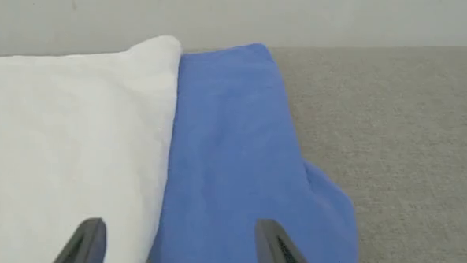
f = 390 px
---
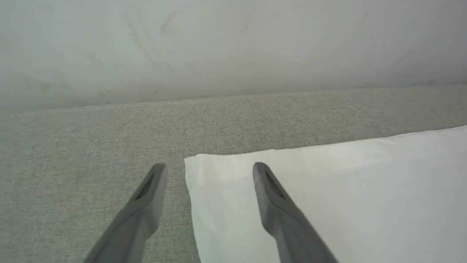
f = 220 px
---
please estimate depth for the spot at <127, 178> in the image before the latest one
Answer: 211 mm
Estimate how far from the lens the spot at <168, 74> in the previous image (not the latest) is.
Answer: 303 mm
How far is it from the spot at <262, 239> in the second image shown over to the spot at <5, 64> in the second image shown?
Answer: 356 mm
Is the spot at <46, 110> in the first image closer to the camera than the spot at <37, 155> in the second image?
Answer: no
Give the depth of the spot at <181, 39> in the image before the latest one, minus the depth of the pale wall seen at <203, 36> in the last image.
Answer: 271 mm
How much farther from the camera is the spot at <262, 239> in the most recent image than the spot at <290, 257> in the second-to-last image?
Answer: 53 mm
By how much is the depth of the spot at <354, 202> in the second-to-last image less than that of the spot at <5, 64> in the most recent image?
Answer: 34 mm
